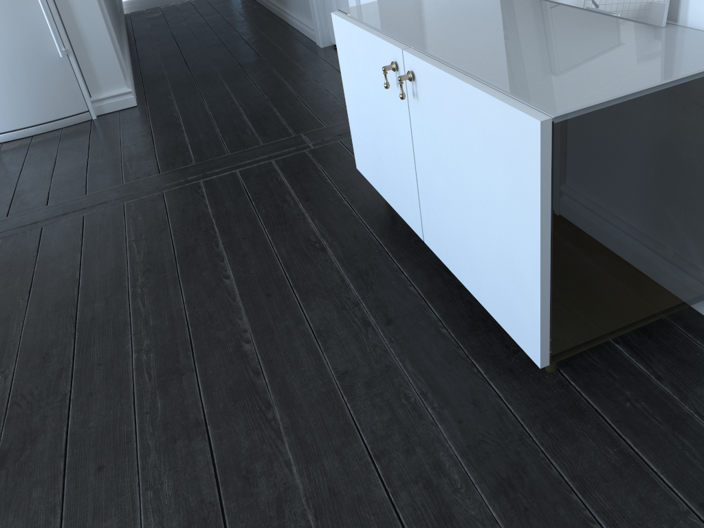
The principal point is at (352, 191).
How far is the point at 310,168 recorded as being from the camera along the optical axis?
8.95ft

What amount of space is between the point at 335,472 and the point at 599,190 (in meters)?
8.34

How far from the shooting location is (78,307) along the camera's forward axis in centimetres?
206

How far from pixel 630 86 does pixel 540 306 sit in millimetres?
7461

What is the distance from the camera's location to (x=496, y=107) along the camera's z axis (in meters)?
1.21

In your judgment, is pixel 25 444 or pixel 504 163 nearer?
pixel 504 163

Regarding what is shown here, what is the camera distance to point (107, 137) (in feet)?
11.4

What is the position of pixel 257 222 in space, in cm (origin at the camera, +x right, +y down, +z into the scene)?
(-37, 12, 238)

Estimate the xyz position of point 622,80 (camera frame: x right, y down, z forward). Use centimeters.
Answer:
(346, -143, 774)

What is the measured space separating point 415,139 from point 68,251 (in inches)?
60.3

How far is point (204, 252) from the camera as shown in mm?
2241

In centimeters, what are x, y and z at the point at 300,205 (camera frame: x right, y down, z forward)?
(-21, 6, 244)

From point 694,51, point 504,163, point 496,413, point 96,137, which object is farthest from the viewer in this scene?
point 694,51

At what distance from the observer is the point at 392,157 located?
1924 mm

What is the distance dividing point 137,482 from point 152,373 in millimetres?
356

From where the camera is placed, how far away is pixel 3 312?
2102mm

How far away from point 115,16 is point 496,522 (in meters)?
5.05

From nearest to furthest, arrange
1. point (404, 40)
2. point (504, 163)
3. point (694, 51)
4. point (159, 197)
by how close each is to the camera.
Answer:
point (504, 163) < point (159, 197) < point (404, 40) < point (694, 51)

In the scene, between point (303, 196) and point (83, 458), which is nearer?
point (83, 458)

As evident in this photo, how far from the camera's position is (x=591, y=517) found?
1.19 meters

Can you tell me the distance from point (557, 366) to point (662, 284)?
8120mm

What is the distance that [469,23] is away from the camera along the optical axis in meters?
6.02

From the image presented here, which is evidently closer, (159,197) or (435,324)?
(435,324)
